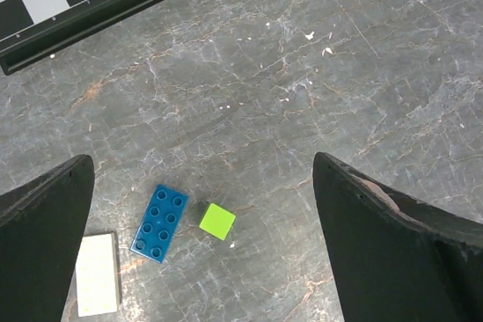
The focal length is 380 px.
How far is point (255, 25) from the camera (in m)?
0.40
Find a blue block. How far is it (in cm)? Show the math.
Pixel: (168, 201)
Edge pixels: (146, 256), (173, 190)
Apparent span = sqrt((173 - 146)^2 + (256 - 190)^2) = 71 px
Actual span: about 6.2 cm
Distance from the camera = focal length * actual span / apparent span = 380 * 6.2 / 71 = 33.2 cm
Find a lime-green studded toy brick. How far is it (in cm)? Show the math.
Pixel: (217, 220)
Edge pixels: (204, 214), (229, 228)
Apparent span = sqrt((229 - 204)^2 + (228 - 214)^2) = 29 px
Actual span: about 2.5 cm
Distance from the camera = focal length * actual span / apparent span = 380 * 2.5 / 29 = 32.8 cm
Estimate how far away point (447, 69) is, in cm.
40.5
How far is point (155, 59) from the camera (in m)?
0.39
